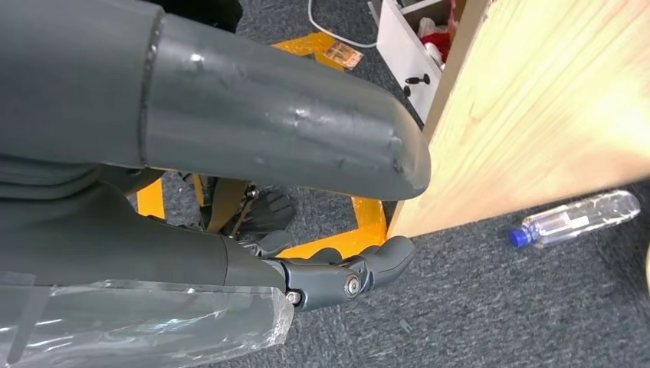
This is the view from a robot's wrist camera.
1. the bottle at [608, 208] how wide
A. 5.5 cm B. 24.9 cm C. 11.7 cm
A
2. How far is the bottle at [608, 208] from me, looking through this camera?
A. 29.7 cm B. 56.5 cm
B
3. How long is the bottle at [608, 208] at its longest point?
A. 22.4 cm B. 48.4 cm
A
